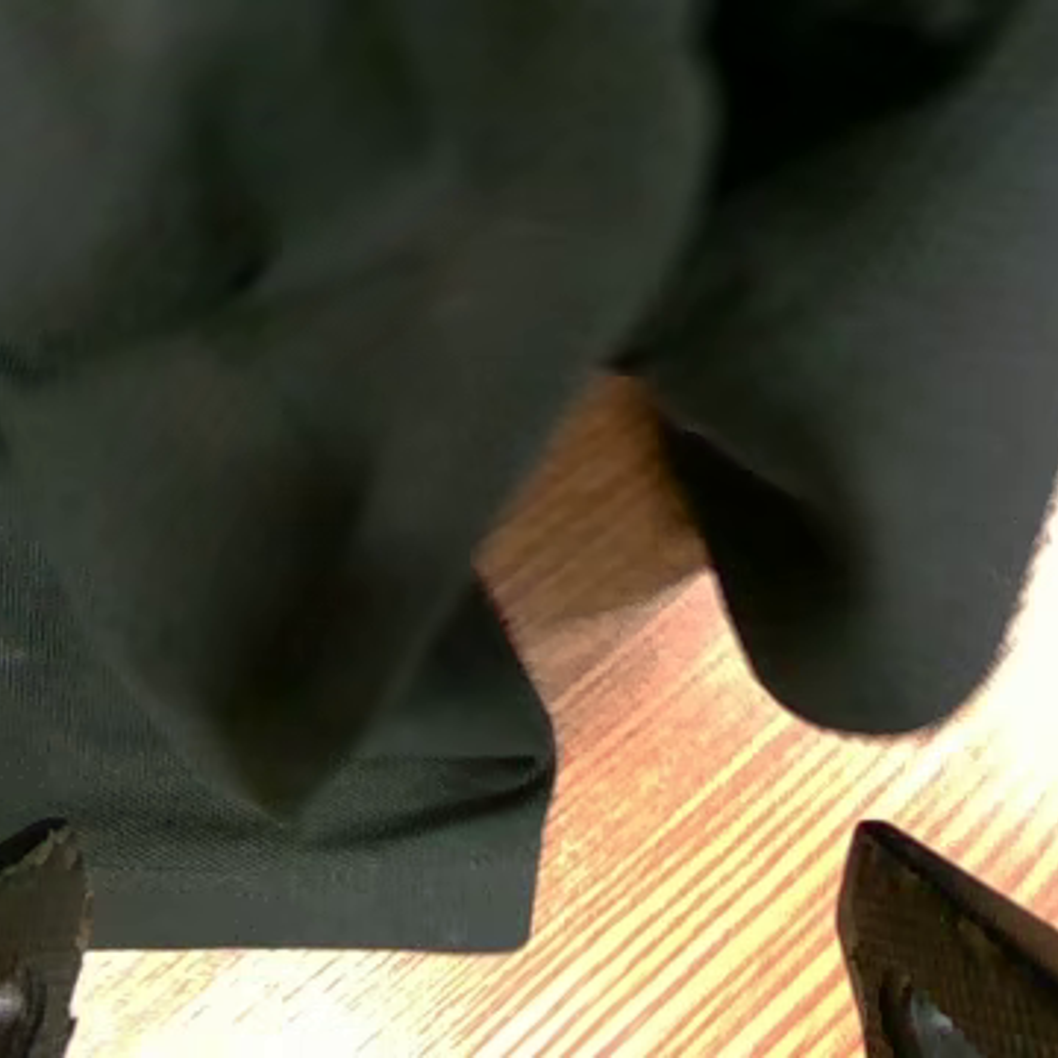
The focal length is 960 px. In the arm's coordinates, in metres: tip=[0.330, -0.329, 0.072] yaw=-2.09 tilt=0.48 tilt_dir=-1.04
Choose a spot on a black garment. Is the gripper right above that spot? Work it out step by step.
Black garment: pixel (80, 312)
Where the gripper would land: (364, 714)
Gap right in the picture ~ -0.044 m
Gap up in the picture ~ 0.065 m
Picture right, in the arm's axes = (cos(yaw), sin(yaw)) = (cos(-2.09), sin(-2.09)) = (-0.496, -0.868)
Picture up, in the arm's axes = (-sin(yaw), cos(yaw)) = (0.868, -0.496)
Move = gap right * picture right + gap up * picture up = -0.044 * (-0.496, -0.868) + 0.065 * (0.868, -0.496) = (0.078, 0.006) m
Goal = tip + move = (0.330, -0.329) + (0.078, 0.006) = (0.408, -0.323) m
Distance to move = sqrt(0.078**2 + 0.006**2) = 0.078 m
Lined up (within 0.02 m)? 0.078 >= 0.02, so no
